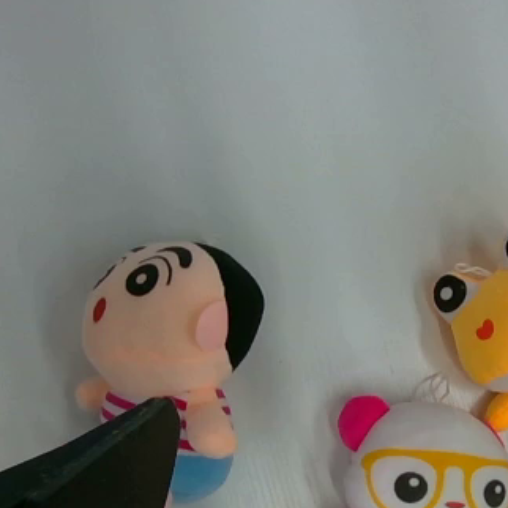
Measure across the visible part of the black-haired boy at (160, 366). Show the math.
Actual size: about 8.4 cm
Opposite edges: (85, 351), (225, 379)
Apparent size = sqrt((225 - 85)^2 + (379 - 351)^2) = 143 px
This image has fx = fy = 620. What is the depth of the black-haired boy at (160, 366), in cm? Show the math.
Depth = focal length * actual size / apparent size = 620 * 8.4 / 143 = 36.4 cm
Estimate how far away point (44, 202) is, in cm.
43.2
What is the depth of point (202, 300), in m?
0.35
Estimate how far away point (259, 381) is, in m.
0.46
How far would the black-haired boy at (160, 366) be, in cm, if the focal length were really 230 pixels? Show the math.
Depth = focal length * actual size / apparent size = 230 * 8.4 / 143 = 13.5 cm
